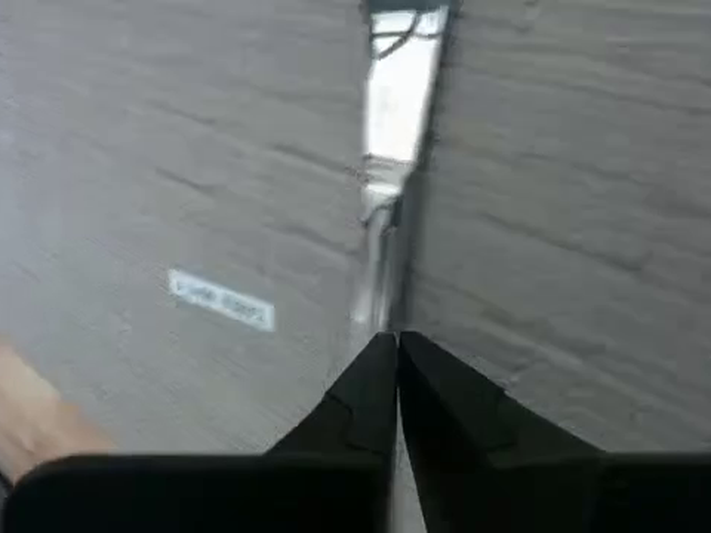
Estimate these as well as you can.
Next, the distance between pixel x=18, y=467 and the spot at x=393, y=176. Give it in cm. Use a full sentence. Between pixel x=18, y=467 and the spot at x=393, y=176, the distance is 35 cm.
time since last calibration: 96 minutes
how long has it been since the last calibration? it's been 96 minutes since the last calibration.
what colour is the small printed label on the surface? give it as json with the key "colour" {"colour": "white"}
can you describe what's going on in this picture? a shiny metal object, wide at one end and narrow at the other, lies on a grey surface with a wood-like grain. there's a small white label with blurry print to its left, and a bit of someone's skin shows at the left edge. dark gripper fingers reach in from the bottom, pointing at the metal object.
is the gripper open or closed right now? it looks closed
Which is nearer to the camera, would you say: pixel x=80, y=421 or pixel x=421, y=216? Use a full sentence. Pixel x=80, y=421 and pixel x=421, y=216 differ in depth, and the closer of them is pixel x=421, y=216.
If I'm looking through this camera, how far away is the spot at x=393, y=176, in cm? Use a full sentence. The distance from the camera to the spot at x=393, y=176 comes out to 10 cm.
